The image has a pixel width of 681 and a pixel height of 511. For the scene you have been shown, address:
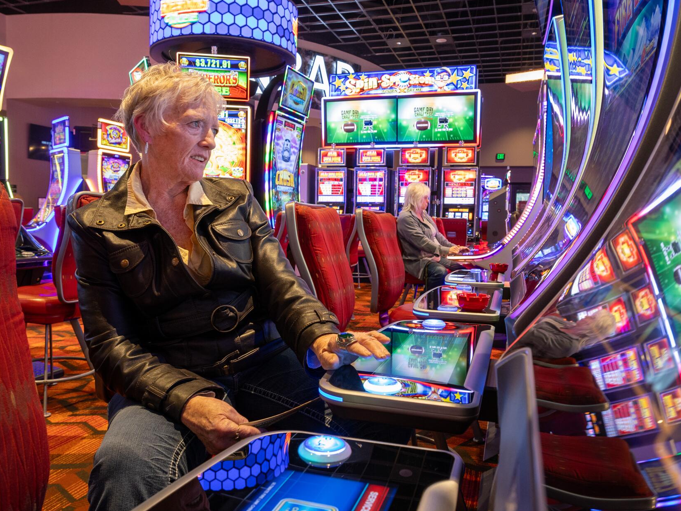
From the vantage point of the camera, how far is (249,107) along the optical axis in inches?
200

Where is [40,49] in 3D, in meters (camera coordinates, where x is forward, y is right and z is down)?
(8.47, -4.86, -3.34)

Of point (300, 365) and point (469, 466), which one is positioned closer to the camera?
point (300, 365)

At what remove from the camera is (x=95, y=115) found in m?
10.3

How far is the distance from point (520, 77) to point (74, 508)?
10.5m

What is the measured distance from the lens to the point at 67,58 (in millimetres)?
8532

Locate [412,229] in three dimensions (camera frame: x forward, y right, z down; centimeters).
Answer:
(418, 56, -20)

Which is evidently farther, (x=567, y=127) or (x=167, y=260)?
(x=567, y=127)

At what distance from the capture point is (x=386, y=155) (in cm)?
882

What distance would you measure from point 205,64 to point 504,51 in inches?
328

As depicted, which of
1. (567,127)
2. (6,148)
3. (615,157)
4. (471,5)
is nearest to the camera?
(615,157)

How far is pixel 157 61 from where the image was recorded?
694 centimetres

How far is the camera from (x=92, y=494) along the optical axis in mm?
863

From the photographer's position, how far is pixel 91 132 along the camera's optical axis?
9.97 metres

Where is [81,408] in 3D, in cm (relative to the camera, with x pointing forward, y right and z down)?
(241, -118, 70)

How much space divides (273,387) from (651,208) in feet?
2.96

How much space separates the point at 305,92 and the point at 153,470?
5066 mm

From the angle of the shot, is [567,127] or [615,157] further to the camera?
[567,127]

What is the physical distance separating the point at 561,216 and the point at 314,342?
0.75 metres

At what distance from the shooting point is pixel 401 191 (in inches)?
343

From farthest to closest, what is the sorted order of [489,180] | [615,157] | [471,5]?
[489,180] > [471,5] > [615,157]

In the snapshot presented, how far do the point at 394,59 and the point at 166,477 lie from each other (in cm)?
1235

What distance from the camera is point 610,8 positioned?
967 mm
